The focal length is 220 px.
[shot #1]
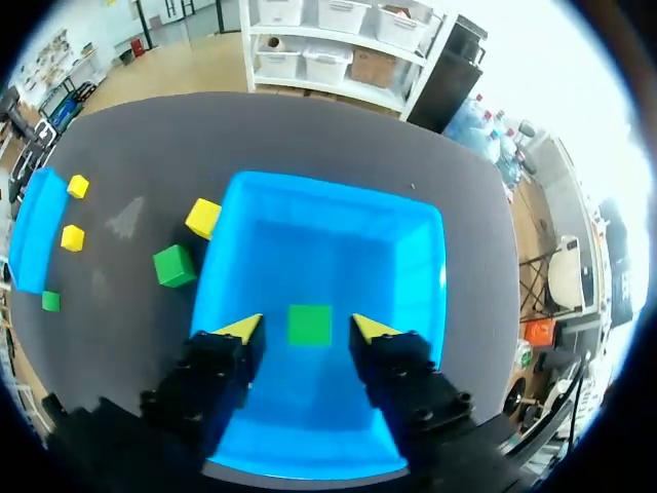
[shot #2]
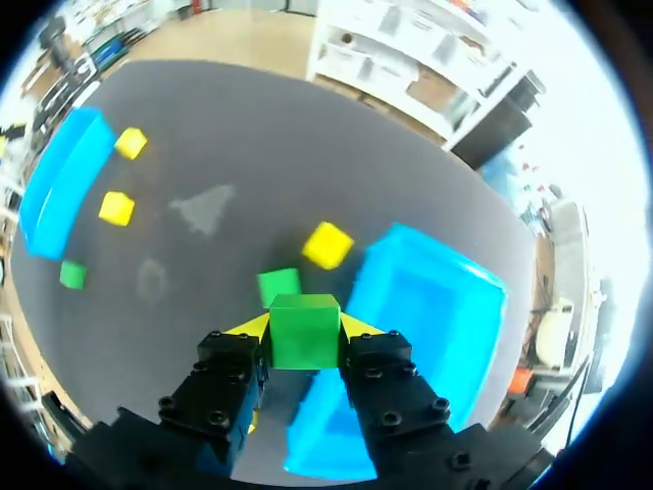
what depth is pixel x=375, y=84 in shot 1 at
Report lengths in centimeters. 118.3 cm.
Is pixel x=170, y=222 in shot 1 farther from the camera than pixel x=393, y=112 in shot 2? Nope.
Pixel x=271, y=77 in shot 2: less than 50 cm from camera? Yep.
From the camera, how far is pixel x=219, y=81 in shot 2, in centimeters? 26.0 cm.
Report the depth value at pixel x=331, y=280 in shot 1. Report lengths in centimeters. 19.7 cm.
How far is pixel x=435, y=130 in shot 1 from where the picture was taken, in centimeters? 128.6 cm.
